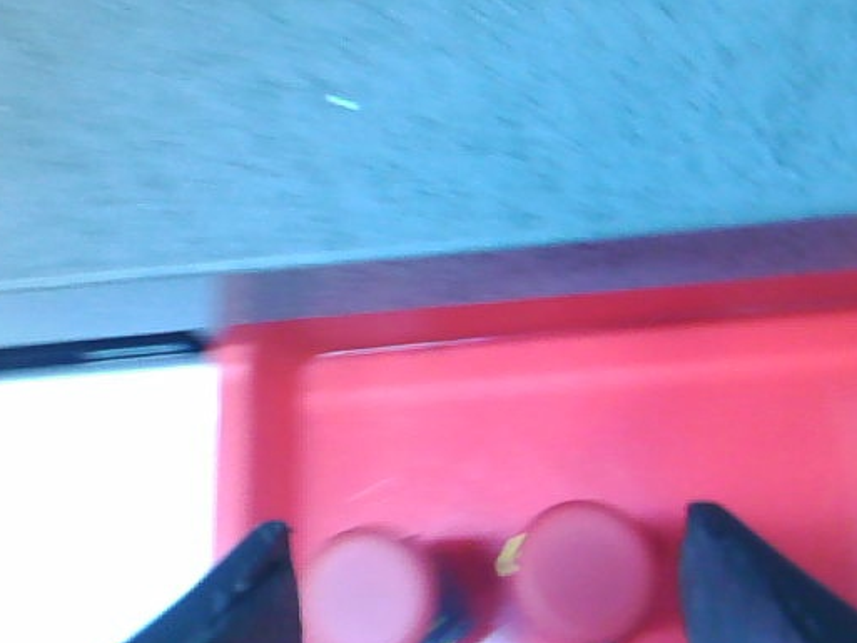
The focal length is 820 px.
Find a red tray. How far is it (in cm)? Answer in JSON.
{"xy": [842, 405], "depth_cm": 29.3}
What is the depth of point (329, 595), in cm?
21.8
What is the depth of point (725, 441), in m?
0.294
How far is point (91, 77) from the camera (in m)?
0.267
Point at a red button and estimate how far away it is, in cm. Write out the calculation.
Pixel: (587, 558)
Opposite edges: (519, 552), (654, 596)
Apparent size = sqrt((654 - 519)**2 + (596 - 552)**2) = 142 px
Actual size ~ 3.6 cm
Distance = focal length * actual size / apparent size = 820 * 3.6 / 142 = 20.8 cm
